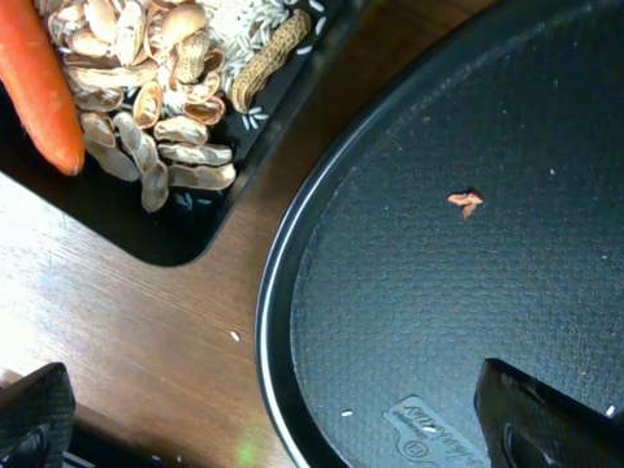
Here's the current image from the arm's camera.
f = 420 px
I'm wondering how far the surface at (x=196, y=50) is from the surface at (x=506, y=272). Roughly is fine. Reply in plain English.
They're about 17 cm apart.

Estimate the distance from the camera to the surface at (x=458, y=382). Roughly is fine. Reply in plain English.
23 cm, roughly.

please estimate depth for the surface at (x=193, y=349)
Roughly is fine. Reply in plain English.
About 26 cm.

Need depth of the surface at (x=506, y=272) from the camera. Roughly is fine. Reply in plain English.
20 cm or so.

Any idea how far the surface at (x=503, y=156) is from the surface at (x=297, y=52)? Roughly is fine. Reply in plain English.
Close to 10 cm.

